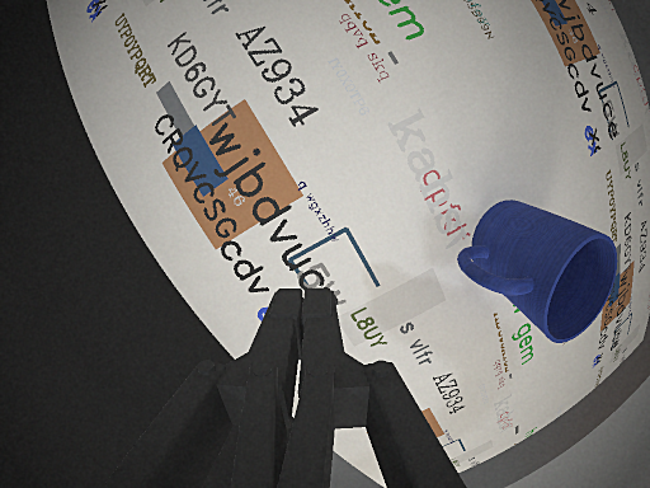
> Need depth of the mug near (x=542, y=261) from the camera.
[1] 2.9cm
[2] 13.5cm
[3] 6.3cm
2
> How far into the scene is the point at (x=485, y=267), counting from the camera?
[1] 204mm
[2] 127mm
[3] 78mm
1
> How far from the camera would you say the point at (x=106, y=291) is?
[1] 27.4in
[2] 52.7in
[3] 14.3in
3
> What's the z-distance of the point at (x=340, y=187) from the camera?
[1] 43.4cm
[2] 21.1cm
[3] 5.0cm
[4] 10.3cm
2
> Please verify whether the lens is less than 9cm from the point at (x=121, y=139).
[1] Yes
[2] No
2
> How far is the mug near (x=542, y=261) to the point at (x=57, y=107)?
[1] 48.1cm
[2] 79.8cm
2
